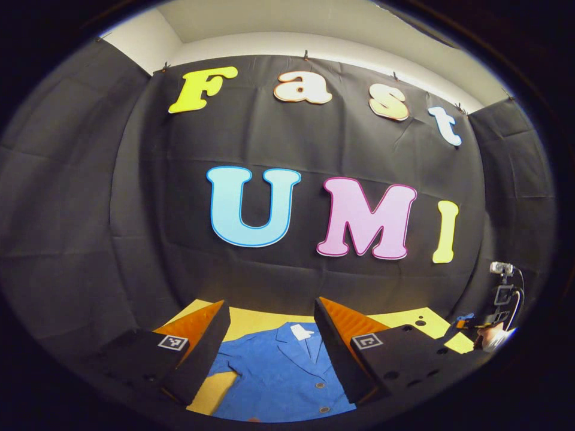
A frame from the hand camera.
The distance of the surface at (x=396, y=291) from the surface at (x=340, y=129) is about 758 mm.
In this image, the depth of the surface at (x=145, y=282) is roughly 652 mm.
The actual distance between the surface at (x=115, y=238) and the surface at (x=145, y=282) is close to 272 mm.
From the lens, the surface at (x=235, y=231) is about 676 mm away.
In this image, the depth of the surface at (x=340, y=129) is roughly 630 mm.
